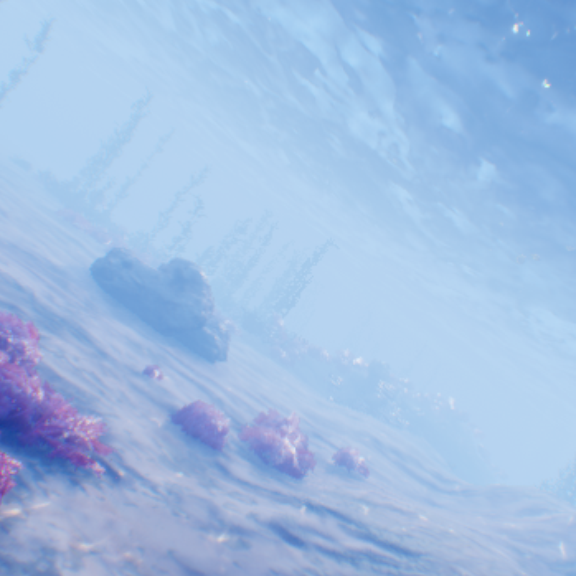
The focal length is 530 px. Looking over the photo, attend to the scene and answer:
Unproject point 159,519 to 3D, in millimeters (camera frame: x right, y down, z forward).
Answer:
(-1465, 2682, 6345)

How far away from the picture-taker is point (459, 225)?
30.3m

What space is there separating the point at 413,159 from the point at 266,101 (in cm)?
1207

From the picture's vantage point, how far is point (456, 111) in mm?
19589

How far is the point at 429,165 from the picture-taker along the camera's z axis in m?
25.7

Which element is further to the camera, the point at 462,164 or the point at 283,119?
the point at 283,119

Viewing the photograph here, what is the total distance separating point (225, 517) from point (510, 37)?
14237 mm

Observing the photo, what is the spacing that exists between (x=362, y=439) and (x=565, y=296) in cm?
1742

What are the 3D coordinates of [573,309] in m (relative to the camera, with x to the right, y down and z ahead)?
(16.97, 1.25, 30.00)

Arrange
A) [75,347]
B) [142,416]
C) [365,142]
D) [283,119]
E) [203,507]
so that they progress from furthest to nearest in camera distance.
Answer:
1. [283,119]
2. [365,142]
3. [75,347]
4. [142,416]
5. [203,507]

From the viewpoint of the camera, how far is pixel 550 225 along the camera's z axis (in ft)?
74.2

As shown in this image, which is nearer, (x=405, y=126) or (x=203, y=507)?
(x=203, y=507)

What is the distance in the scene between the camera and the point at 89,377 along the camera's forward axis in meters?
9.29

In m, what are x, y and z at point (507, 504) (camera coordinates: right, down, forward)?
(7.21, 7.03, 16.83)

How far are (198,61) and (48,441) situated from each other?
34.4m

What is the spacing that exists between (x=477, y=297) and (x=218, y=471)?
3772cm

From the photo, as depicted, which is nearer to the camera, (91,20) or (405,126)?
(405,126)

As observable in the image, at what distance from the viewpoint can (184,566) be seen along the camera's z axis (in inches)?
222

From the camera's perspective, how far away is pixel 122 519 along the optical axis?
5970 millimetres

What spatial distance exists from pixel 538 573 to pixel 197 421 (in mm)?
7217

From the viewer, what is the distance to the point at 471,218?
1109 inches

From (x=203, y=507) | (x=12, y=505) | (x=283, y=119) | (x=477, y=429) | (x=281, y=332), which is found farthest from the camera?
(x=477, y=429)

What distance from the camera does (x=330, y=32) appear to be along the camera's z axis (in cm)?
2071
